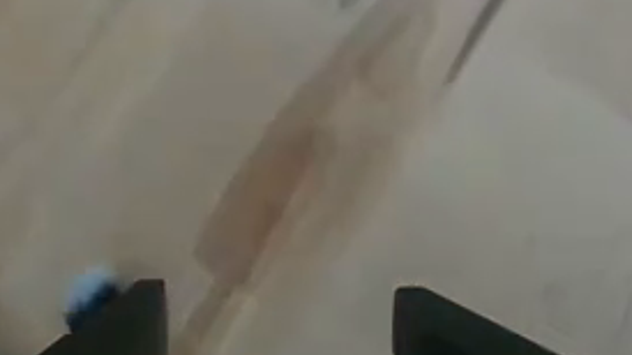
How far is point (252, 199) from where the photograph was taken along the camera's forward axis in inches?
5.26

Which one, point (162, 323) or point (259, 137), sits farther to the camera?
point (259, 137)

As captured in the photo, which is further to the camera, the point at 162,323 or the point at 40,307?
the point at 40,307

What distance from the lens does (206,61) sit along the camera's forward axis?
0.13 meters

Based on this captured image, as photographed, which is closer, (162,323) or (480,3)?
(162,323)

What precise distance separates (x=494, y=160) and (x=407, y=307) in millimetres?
45

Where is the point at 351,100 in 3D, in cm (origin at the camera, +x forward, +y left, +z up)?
(13.5, -0.6, 1.4)

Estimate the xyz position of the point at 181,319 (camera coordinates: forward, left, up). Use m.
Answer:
(0.133, 0.025, -0.026)

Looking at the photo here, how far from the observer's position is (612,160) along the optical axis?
0.14m

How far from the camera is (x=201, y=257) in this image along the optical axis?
0.13 metres

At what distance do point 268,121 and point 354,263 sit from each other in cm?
3.0

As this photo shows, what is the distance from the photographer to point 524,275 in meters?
0.14

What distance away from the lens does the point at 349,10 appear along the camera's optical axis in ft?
0.44

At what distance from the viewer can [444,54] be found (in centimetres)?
13.7

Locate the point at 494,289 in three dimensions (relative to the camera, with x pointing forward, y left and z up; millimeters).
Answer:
(142, -32, -21)

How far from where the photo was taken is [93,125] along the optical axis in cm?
12.8

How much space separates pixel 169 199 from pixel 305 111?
1.13 inches

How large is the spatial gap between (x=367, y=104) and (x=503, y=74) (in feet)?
0.08

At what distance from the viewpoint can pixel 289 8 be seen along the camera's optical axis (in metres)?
0.13

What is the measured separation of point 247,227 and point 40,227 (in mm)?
37

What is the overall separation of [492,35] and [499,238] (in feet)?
0.12
